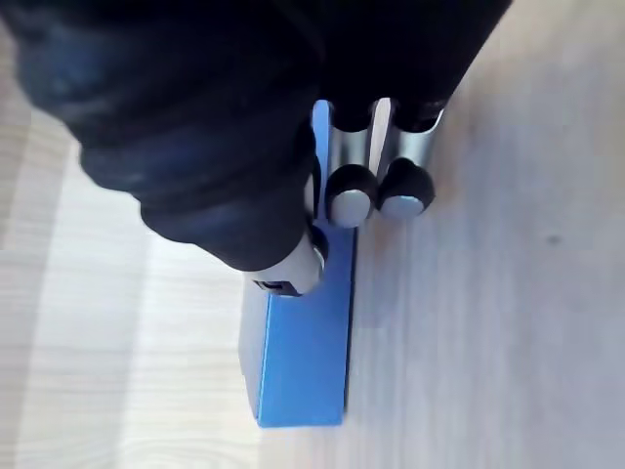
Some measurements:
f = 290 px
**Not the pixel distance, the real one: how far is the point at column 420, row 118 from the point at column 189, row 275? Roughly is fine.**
30 cm.

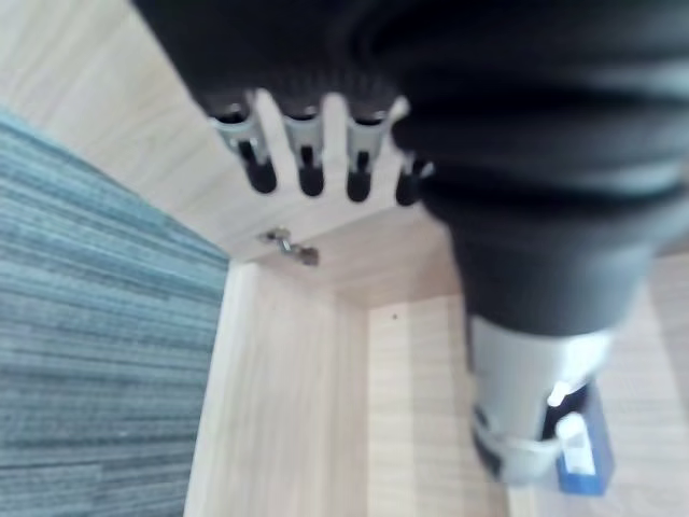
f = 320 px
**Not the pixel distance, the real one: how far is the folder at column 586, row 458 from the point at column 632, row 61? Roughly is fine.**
40 cm.

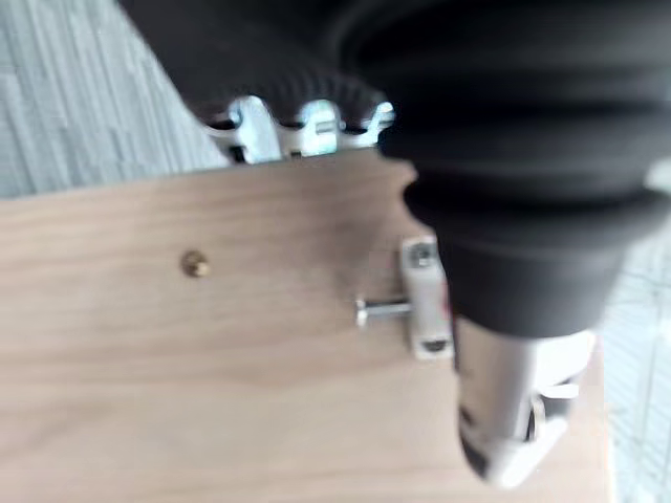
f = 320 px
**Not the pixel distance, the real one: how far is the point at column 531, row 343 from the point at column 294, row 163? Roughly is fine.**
6 cm.

